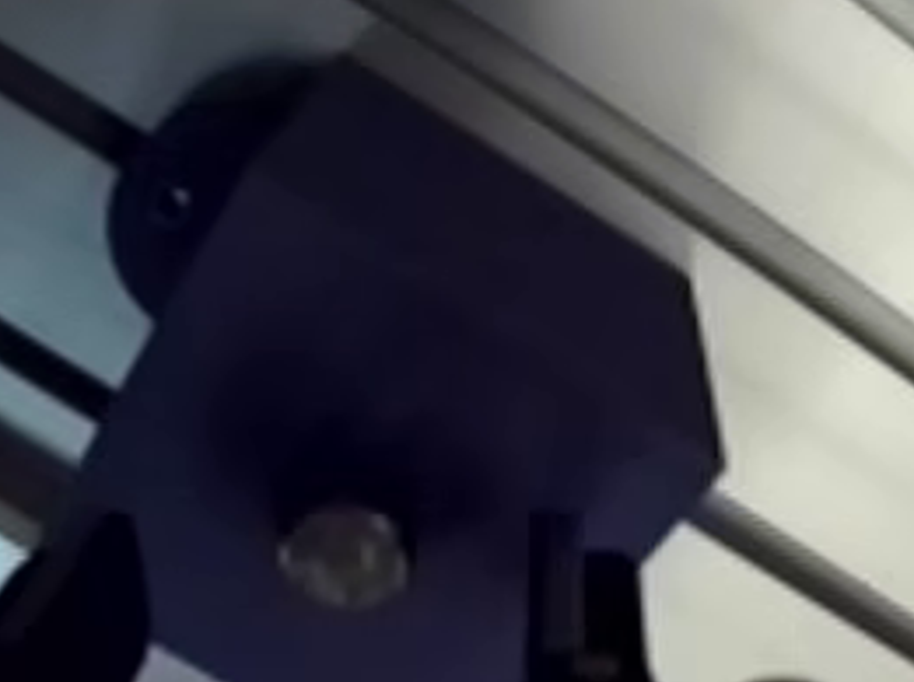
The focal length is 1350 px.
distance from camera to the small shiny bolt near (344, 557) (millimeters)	180
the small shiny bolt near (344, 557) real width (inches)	0.7
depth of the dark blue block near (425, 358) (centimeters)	17.4
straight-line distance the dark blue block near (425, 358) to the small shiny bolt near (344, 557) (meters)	0.030
